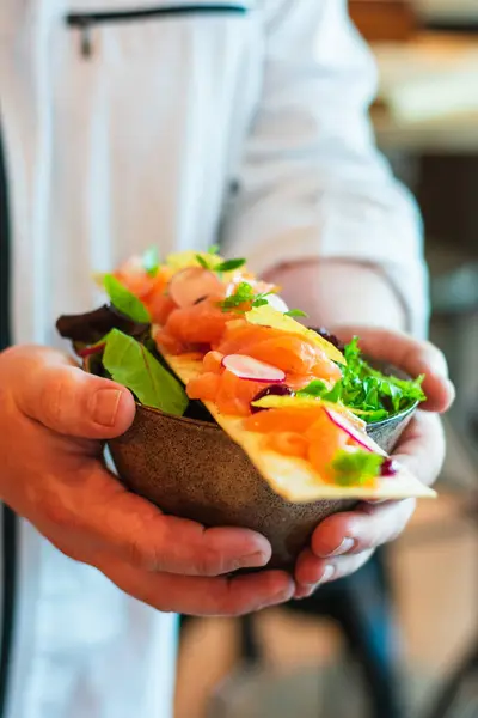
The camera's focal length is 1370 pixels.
<question>So how far away from us is the bowl at (221, 478) in this picture?</question>
<answer>64.1 cm</answer>
<question>Measure longest side of the radish slice at (354, 432).</question>
<answer>3.3 cm</answer>
<question>Tell me the distance between the camera and the radish slice at (354, 432).</question>
<answer>59.4 cm</answer>
